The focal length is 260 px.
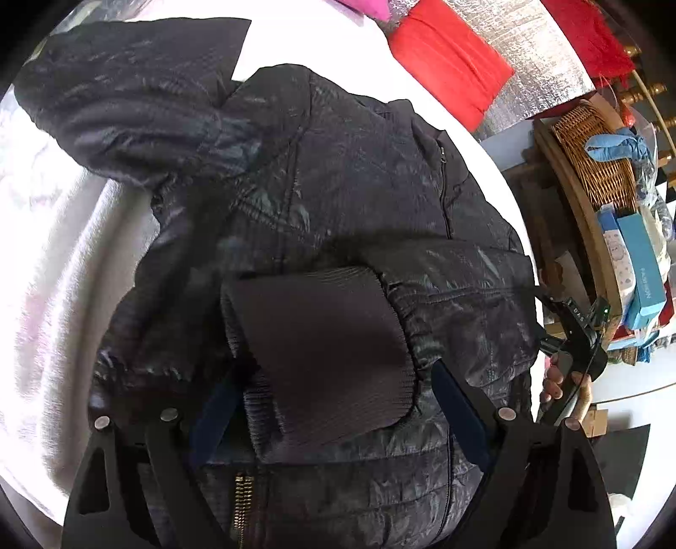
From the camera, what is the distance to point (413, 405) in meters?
0.128

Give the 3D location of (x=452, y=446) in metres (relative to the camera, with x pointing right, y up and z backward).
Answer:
(0.100, -0.135, -0.177)

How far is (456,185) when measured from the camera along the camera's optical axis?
0.305 m

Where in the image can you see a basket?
(606,180)

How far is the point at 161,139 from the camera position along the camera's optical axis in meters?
0.093

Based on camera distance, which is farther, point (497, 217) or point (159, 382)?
point (497, 217)

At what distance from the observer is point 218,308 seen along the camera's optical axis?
113mm

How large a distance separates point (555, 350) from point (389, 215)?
367mm

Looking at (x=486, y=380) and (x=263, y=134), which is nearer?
(x=263, y=134)

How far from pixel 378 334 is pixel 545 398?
35.6 cm

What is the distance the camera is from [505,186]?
0.637 metres

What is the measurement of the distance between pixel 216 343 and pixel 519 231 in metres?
0.749

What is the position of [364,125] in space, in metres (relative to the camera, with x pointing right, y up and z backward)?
(0.028, 0.168, -0.226)

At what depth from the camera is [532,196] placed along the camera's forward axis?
866 mm

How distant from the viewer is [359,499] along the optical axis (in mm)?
120

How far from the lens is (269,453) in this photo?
3.89 inches

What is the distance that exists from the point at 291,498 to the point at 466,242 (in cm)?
28.5
